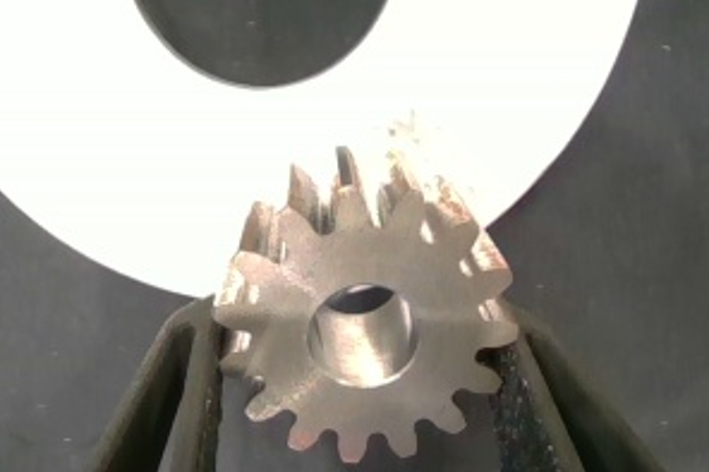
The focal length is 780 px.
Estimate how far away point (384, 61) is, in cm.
14.9
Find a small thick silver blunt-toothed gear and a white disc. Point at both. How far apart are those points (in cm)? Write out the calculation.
Small thick silver blunt-toothed gear: pixel (343, 264), depth ≈ 10.2 cm
White disc: pixel (135, 149), depth ≈ 15.3 cm
Offset in the image plane ≈ 4.7 cm
Depth offset = 15.3 - 10.2 = 5.1 cm
Distance = √(offset in the image plane² + depth offset²) = √(4.7² + 5.1²) = 6.9 cm
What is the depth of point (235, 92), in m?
0.15
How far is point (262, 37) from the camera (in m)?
0.15
